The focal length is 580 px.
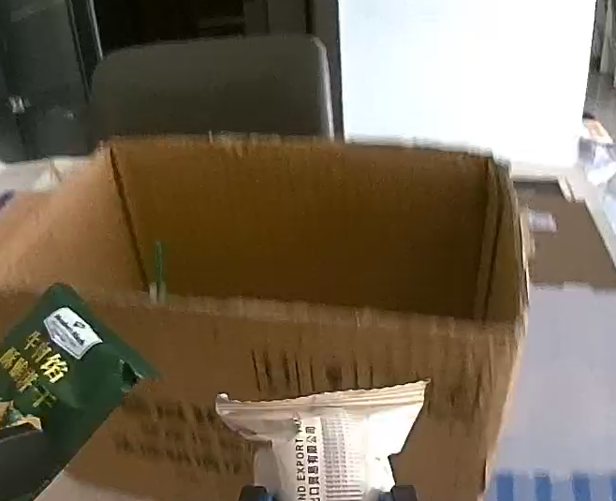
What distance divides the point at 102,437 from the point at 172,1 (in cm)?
349.8

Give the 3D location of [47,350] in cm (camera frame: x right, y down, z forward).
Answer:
(-7.3, 2.6, 14.7)

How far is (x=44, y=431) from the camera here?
0.439 feet

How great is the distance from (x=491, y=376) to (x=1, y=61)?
6.512ft

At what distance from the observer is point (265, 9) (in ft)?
5.138

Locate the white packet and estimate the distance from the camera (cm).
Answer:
(328, 499), 11.0 cm

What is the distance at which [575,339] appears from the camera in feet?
1.267

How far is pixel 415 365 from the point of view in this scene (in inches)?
7.43

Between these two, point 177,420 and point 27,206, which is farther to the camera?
point 27,206

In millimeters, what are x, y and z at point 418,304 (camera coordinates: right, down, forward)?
(68, 33, 353)

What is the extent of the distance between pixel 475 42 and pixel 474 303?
3.653 ft

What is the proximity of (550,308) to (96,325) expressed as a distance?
36.2cm

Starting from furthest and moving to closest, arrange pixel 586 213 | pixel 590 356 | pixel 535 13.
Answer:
pixel 535 13 > pixel 586 213 > pixel 590 356

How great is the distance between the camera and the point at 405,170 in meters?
0.307

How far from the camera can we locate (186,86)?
802 mm

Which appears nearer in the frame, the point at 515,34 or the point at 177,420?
the point at 177,420

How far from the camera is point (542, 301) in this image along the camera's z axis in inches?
16.72

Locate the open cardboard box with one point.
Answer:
(318,302)

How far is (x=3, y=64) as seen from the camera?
169.0cm
